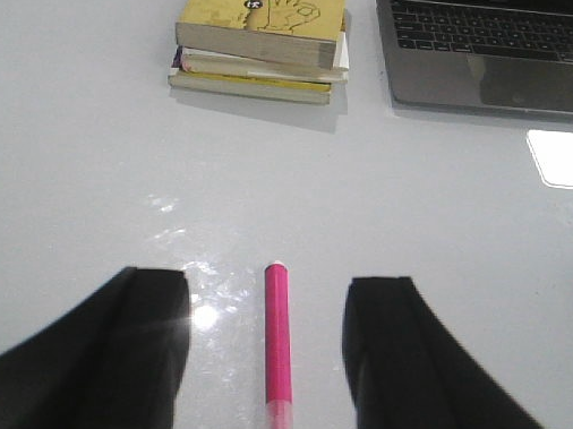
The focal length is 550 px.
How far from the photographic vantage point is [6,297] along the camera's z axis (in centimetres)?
36.5

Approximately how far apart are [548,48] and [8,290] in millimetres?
580

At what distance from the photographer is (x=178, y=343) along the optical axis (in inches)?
4.02

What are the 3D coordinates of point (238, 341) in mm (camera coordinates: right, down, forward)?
(-31, 81, 362)

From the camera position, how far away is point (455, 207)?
456 millimetres

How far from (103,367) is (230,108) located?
17.41 inches

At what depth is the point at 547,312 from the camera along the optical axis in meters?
0.398

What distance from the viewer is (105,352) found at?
90mm

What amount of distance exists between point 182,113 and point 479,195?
268 mm

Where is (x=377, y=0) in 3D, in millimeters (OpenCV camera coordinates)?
(108, -254, 651)

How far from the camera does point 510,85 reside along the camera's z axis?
558 mm

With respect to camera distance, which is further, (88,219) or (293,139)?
(293,139)

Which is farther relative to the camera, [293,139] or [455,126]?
[455,126]

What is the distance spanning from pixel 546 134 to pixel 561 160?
3.6cm

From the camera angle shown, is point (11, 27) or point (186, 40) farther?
point (11, 27)

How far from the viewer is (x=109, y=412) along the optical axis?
0.259 ft

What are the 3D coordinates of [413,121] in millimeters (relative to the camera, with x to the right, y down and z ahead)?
(120, -88, 524)

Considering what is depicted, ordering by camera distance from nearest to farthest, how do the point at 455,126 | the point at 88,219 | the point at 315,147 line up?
the point at 88,219, the point at 315,147, the point at 455,126

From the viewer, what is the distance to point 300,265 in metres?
0.405

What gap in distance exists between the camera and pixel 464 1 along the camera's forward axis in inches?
26.15

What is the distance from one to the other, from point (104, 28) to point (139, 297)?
541 millimetres

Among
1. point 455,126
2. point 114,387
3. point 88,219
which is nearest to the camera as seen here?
point 114,387

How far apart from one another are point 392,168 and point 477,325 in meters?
0.152
